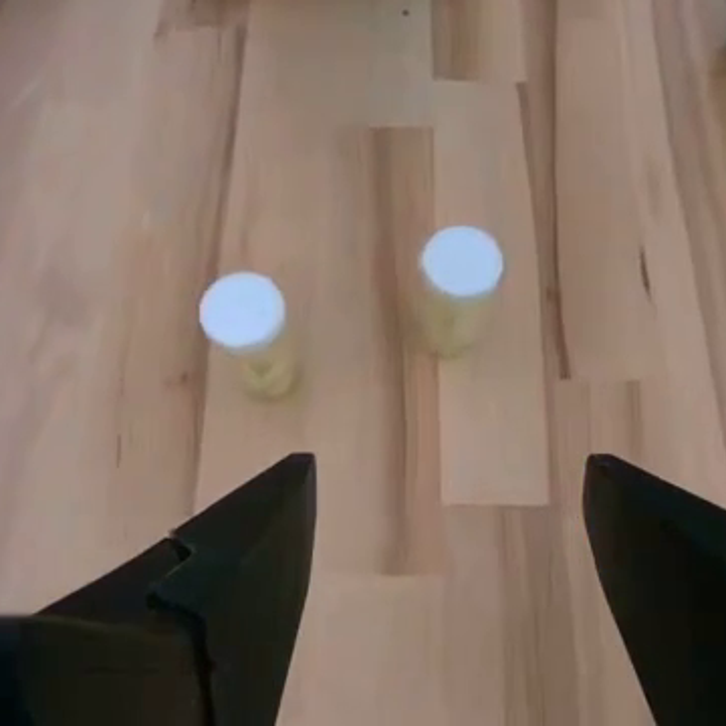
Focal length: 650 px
**In the picture, would the white round cap at pixel [462, 261] be moved right or left to get to the white-capped bottle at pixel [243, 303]?**
left

**width of the white round cap at pixel [462, 261] less than 6 centimetres?**
yep

